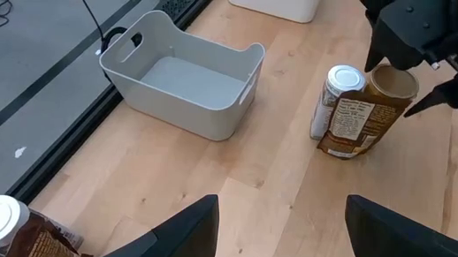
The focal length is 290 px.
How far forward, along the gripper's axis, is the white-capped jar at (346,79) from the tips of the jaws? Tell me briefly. About 0.256 meters.
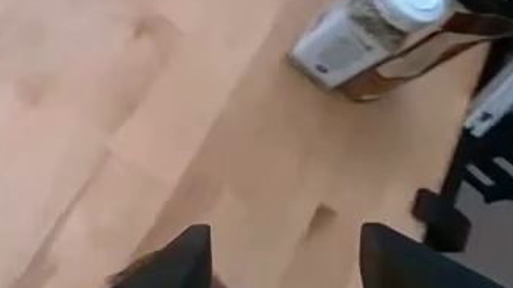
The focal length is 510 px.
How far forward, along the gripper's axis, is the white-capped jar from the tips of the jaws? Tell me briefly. About 0.200 meters.
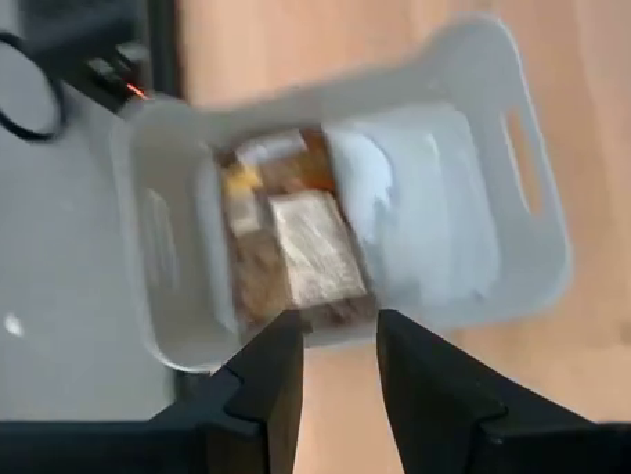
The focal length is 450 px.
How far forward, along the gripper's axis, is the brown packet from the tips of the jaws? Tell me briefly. About 0.142 meters.
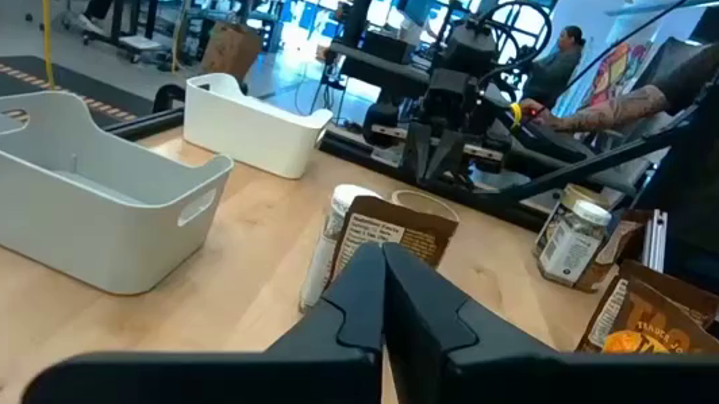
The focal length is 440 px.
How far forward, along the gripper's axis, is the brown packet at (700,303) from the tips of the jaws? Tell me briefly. About 0.199 meters.
